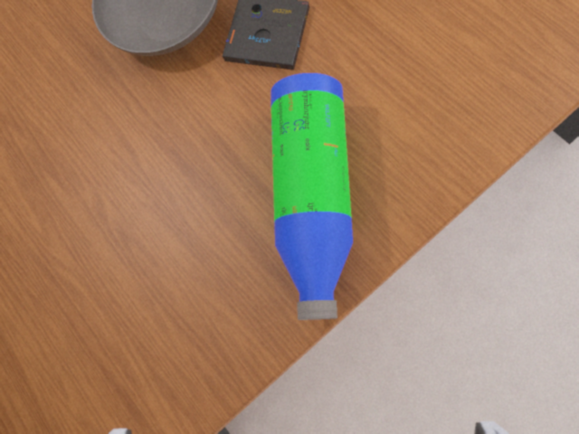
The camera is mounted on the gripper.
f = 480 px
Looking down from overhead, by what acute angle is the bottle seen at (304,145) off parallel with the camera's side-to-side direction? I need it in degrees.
88
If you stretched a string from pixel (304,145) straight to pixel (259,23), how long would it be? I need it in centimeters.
16.4
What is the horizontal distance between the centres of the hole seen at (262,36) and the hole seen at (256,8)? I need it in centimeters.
3.1
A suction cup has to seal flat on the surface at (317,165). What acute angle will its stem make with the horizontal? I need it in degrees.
72
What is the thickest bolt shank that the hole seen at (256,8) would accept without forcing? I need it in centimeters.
1.0
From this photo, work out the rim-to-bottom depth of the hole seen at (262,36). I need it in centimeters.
0.3
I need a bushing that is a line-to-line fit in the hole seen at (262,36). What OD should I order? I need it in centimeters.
1.6
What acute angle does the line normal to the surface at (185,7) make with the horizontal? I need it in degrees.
90
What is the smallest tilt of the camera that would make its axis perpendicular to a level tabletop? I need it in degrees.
16
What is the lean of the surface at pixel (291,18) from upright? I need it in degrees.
90
